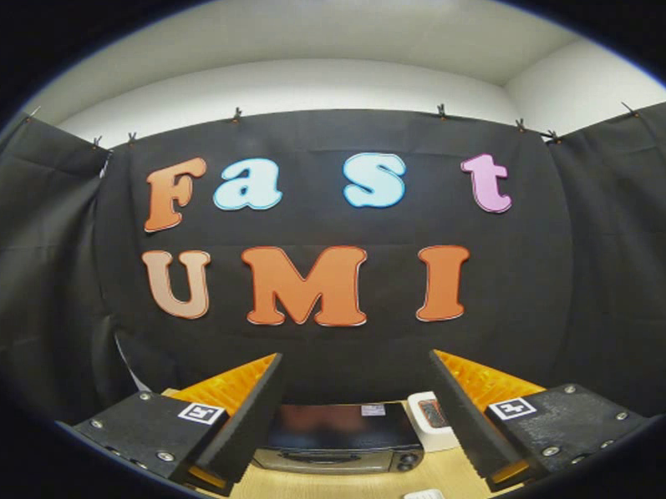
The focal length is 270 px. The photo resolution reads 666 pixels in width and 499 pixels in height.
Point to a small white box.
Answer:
(434,420)

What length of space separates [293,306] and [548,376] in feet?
3.63

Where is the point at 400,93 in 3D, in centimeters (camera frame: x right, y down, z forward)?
(45.4, -130.8, 162.4)

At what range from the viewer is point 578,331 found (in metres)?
0.71

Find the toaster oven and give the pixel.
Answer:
(338,440)

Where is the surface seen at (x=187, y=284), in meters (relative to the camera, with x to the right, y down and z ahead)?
(-0.535, 0.137, 0.896)

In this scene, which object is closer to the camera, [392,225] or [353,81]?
[392,225]

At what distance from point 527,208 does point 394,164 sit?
548 millimetres

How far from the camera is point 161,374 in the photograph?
0.88 metres

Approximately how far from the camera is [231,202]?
898 millimetres

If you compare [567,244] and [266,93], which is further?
[266,93]

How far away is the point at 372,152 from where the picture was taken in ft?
2.94

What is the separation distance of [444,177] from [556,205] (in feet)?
1.76

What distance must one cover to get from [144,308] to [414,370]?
1073 mm

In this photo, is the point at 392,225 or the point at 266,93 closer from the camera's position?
the point at 392,225

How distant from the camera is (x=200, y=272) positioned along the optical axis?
895 millimetres

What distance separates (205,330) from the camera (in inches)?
34.80

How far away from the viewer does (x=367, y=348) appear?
2.733ft

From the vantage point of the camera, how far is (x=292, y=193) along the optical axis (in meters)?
0.89
